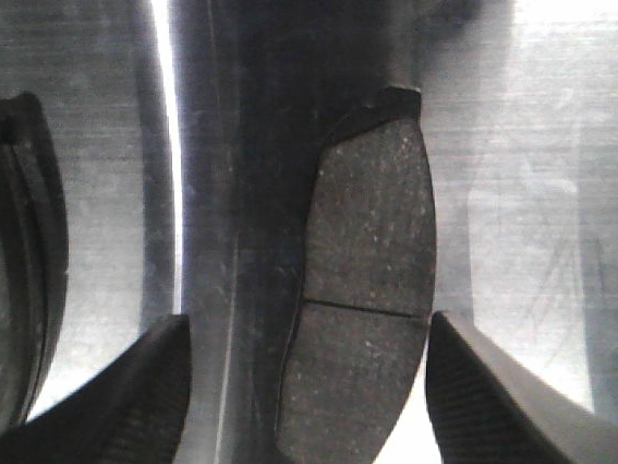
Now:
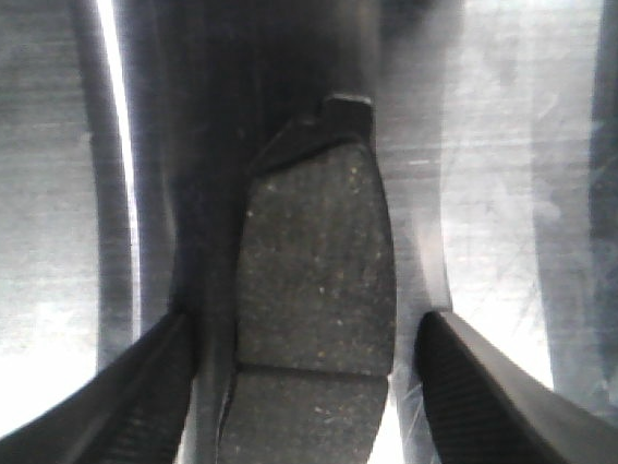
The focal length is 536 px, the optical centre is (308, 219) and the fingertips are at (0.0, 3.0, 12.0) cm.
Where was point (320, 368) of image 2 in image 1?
[371, 307]
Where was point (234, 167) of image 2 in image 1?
[307, 142]
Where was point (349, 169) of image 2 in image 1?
[401, 139]
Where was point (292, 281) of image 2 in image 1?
[352, 230]
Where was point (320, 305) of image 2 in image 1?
[374, 251]
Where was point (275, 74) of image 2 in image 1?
[343, 69]
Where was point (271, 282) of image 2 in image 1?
[335, 230]
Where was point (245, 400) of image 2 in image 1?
[308, 331]
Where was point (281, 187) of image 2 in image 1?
[347, 152]
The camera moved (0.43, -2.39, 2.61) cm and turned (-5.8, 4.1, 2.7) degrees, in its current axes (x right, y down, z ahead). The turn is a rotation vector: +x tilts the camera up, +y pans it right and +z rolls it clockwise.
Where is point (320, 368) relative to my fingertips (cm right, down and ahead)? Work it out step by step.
Same point in image 1: (371, 307)
Lens distortion: small
Corrected for the turn = (371, 307) rotated by (5.8, -4.1, -2.7) degrees = (335, 250)
Shift in y = 250 - 368 = -118 px
Pixels from centre = 250 - 219 = 31 px
Depth = (focal length × move down - pixels from centre × move ahead) / shift = (536 × (-2.39) - 31 × 2.61) / (-118) = (-1281.04 - 80.91) / (-118) = -1361.95 / (-118) = 11.5 cm
Right of the camera = (x - centre x) × depth / focal length = (320 - 308) × 11.5 / 536 = 0.3 cm
Down from the camera = (y - centre y) × depth / focal length = (368 - 219) × 11.5 / 536 = 3.2 cm
Offset = (right, down, depth) - fingertips = (0.3, 3.2, 11.5) - (0.0, 3.0, 12.0) = (0.3, 0.2, -0.5) cm
Between the fingers? yes
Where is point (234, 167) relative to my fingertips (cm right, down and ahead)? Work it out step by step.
Same point in image 1: (307, 142)
Lens distortion: small
Corrected for the turn = (307, 142) rotated by (5.8, -4.1, -2.7) degrees = (263, 86)
Shift in y = 86 - 167 = -81 px
Pixels from centre = 86 - 219 = -133 px
Depth = (focal length × move down - pixels from centre × move ahead) / shift = (536 × (-2.39) - (-133) × 2.61) / (-81) = (-1281.04 - (-347.13)) / (-81) = -933.91 / (-81) = 11.5 cm
Right of the camera = (x - centre x) × depth / focal length = (234 - 308) × 11.5 / 536 = -1.6 cm
Down from the camera = (y - centre y) × depth / focal length = (167 - 219) × 11.5 / 536 = -1.1 cm
Offset = (right, down, depth) - fingertips = (-1.6, -1.1, 11.5) - (0.0, 3.0, 12.0) = (-1.6, -4.1, -0.5) cm
Between the fingers? no
